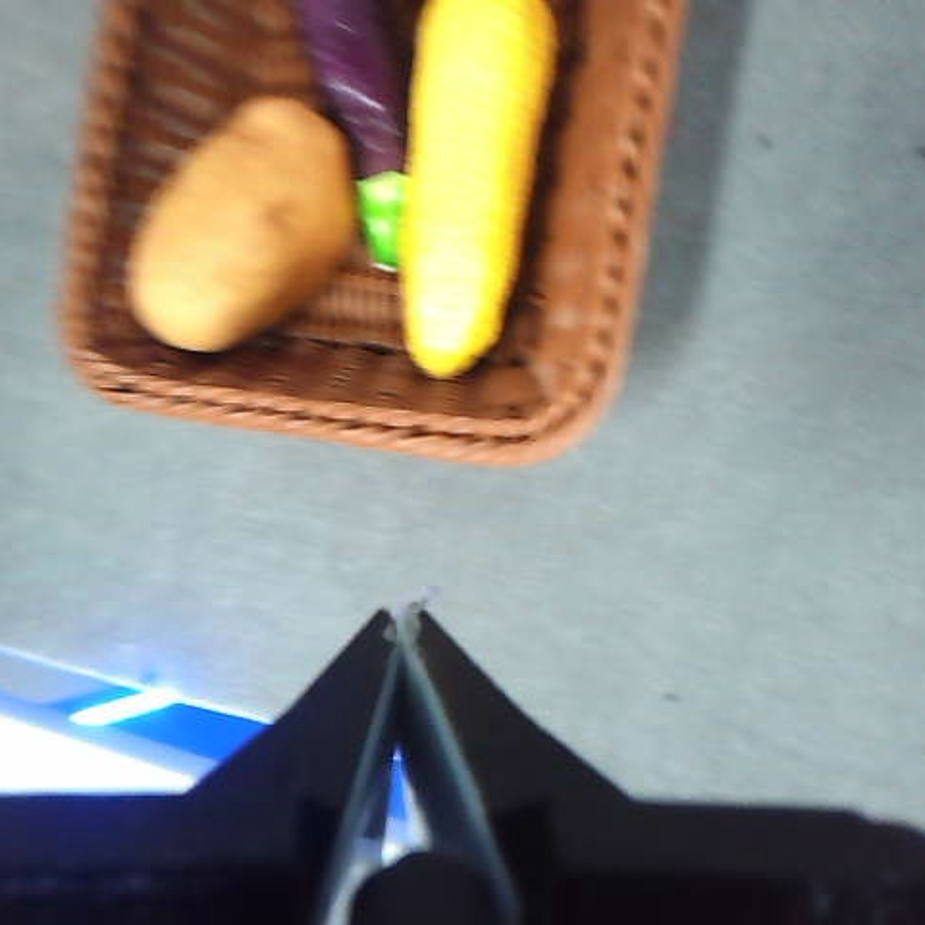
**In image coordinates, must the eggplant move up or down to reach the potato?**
down

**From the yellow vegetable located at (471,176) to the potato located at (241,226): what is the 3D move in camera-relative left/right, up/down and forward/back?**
left 7.5 centimeters / down 1.7 centimeters / back 0.3 centimeters

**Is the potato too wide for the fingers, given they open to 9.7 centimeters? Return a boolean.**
false

